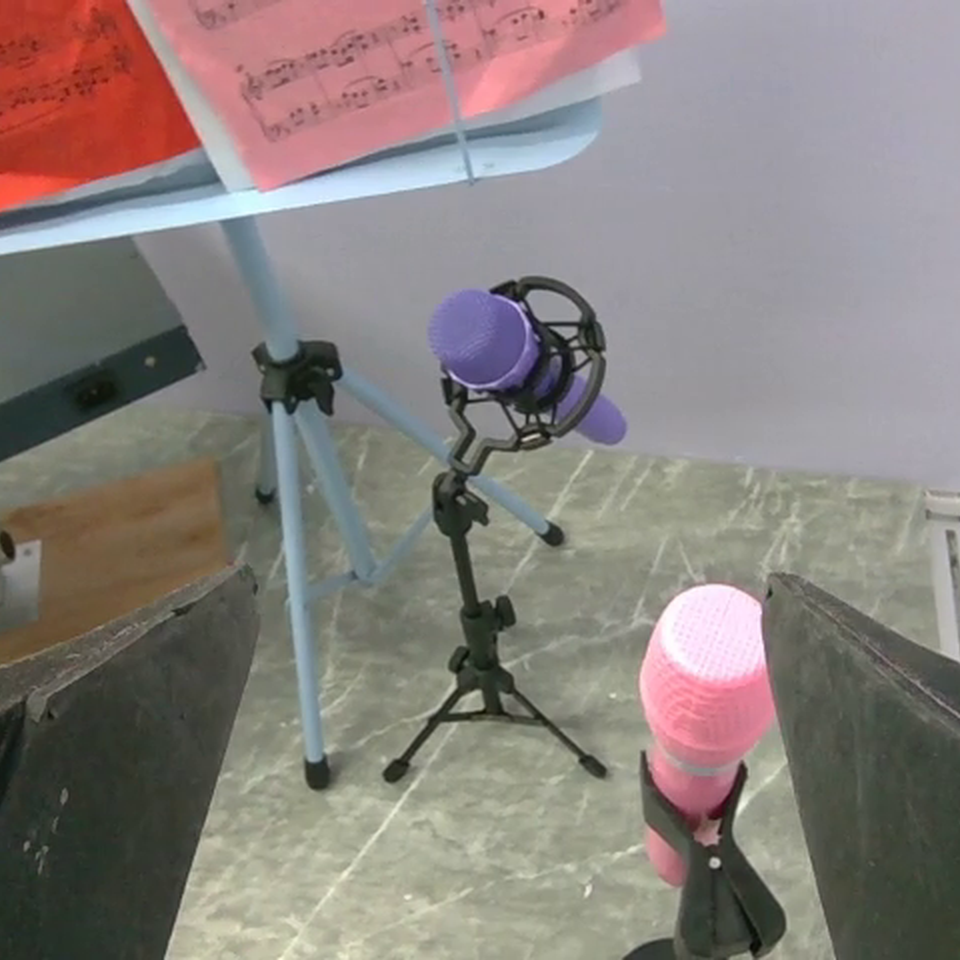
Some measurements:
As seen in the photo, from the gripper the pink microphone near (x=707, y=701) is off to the right.
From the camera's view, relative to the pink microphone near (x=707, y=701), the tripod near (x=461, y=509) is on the left.
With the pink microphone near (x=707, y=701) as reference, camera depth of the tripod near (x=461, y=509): farther.
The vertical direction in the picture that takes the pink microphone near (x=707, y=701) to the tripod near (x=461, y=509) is up.
